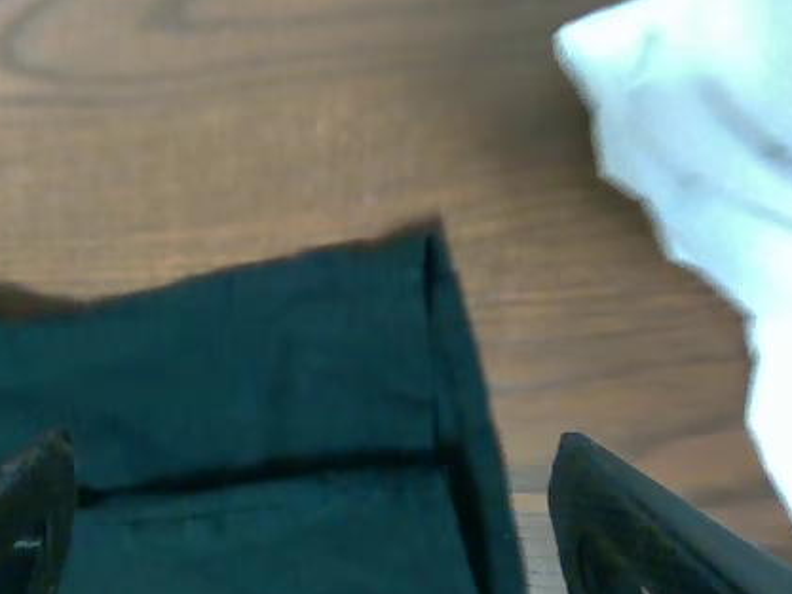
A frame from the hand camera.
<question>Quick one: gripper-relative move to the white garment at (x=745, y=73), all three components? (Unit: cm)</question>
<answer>12.6 to the right, 4.6 up, 11.4 forward</answer>
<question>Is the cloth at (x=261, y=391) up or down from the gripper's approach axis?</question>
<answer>down</answer>
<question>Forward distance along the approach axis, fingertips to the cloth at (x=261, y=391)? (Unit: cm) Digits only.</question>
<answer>14.8</answer>
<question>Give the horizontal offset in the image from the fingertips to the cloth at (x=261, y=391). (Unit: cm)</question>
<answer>2.3 to the left</answer>
